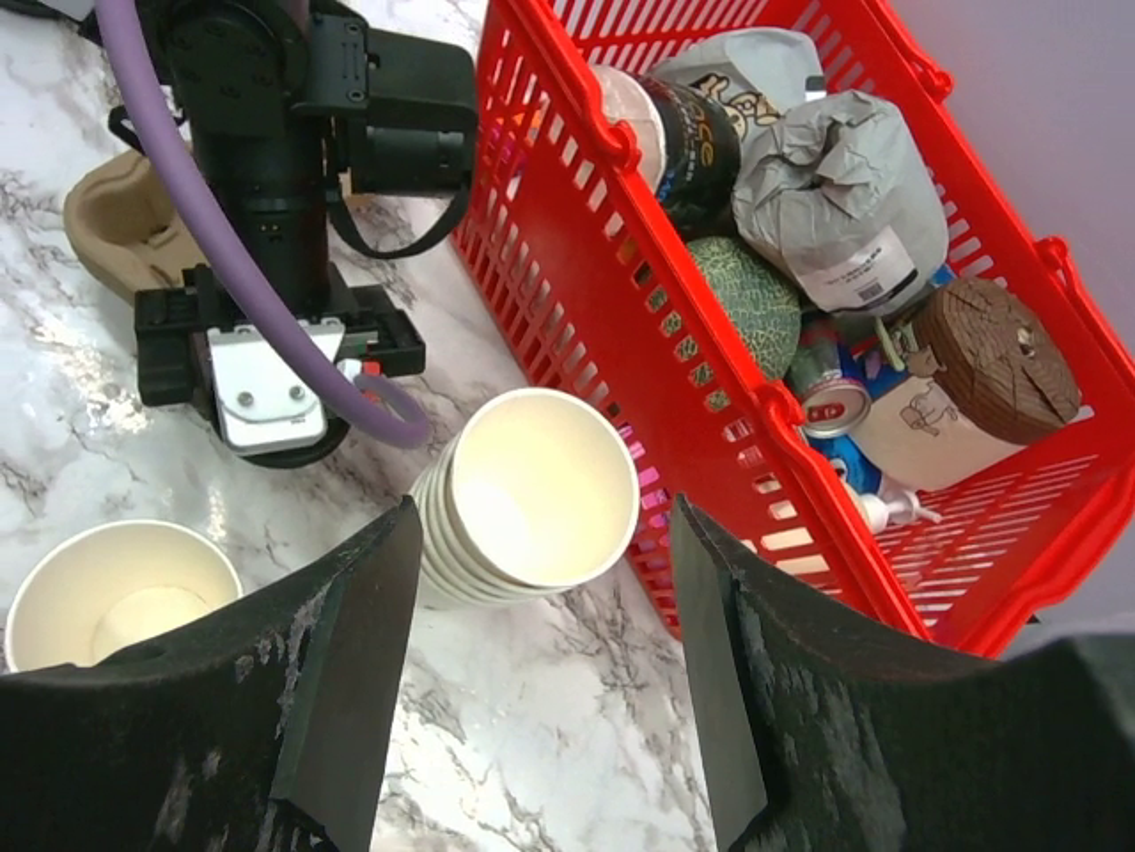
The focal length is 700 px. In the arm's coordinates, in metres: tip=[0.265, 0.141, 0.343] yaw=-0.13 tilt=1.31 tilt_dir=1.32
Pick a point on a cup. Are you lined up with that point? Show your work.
Cup: at (525, 501)
Going straight down, the gripper lands at: (343, 664)
Offset right in the image: about 0.077 m
Offset up in the image: about 0.082 m
Image right, in the arm's axes = (cos(yaw), sin(yaw)) = (cos(-0.13), sin(-0.13)) = (0.992, -0.130)
Image up, in the arm's axes = (-sin(yaw), cos(yaw)) = (0.130, 0.992)
Move = offset right * image right + offset up * image up = 0.077 * (0.992, -0.130) + 0.082 * (0.130, 0.992) = (0.087, 0.071) m
New position = tip + move = (0.265, 0.141) + (0.087, 0.071) = (0.352, 0.212) m
Length of the move = sqrt(0.087^2 + 0.071^2) = 0.112 m
Lined up (within 0.02 m)? 0.112 >= 0.02, so no
